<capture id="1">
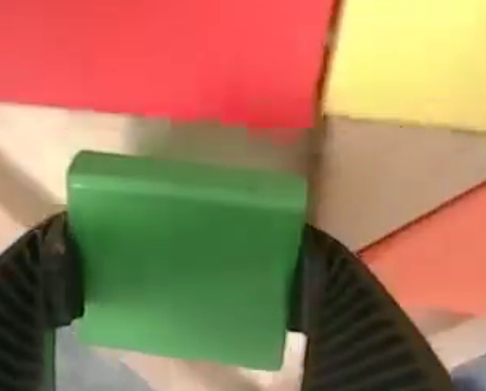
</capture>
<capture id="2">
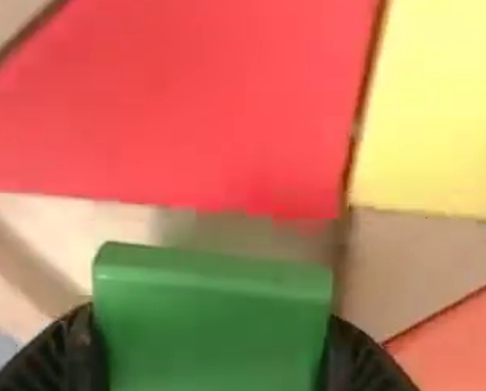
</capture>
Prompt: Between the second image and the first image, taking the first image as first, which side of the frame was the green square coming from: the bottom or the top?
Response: The top.

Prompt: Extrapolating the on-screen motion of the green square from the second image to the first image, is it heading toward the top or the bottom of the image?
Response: The top.

